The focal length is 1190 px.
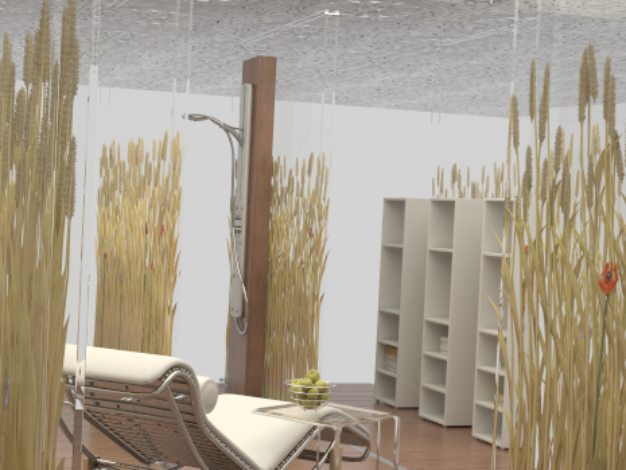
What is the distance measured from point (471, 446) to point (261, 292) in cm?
189

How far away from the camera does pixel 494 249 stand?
741 centimetres

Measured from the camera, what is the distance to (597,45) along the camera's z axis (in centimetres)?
274

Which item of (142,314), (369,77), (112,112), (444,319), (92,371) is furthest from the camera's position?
(369,77)

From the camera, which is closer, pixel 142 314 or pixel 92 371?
pixel 92 371

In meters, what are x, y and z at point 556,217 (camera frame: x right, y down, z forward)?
(0.57, -0.04, 2.86)

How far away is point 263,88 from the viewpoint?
821cm

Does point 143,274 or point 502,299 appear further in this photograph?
point 143,274

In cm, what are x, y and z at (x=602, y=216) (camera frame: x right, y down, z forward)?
(63, -4, 270)

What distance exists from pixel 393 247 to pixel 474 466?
2.47 meters

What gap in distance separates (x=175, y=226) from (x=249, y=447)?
66.7 inches

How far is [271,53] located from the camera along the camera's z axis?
8.38m

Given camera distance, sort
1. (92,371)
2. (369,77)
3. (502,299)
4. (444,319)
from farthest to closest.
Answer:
(369,77)
(444,319)
(92,371)
(502,299)

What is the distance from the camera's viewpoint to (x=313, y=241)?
7535 mm

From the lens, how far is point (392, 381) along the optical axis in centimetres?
875

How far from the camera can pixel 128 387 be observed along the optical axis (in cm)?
430

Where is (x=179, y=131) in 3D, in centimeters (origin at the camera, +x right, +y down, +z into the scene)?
(-69, -54, 616)

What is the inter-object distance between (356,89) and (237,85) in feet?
16.0

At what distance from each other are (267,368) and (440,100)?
2.30 meters

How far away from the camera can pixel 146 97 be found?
21.5ft

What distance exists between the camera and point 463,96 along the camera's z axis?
27.6 feet

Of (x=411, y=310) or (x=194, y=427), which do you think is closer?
(x=194, y=427)

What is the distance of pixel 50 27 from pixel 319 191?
5.39 m
